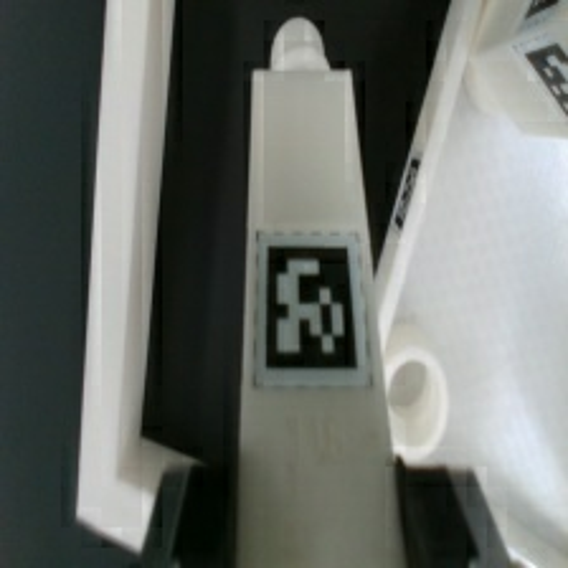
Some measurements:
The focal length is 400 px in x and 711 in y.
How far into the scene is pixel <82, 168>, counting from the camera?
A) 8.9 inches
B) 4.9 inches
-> A
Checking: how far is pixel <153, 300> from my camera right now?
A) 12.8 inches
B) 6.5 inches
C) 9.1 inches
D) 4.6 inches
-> C
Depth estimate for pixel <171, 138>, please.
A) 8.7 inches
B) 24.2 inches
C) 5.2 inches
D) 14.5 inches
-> A
